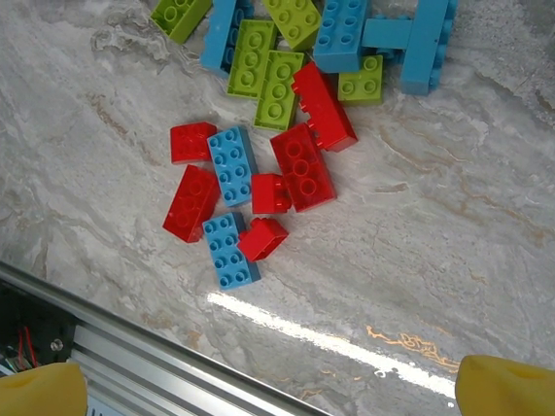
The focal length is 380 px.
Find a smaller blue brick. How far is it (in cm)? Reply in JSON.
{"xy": [236, 271], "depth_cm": 32.8}
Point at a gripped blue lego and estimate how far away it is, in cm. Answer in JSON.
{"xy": [433, 24], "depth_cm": 24.9}
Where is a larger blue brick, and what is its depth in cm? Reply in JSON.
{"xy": [337, 46], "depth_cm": 26.6}
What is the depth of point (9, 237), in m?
0.465
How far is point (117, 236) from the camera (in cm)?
40.1
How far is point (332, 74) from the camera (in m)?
0.298
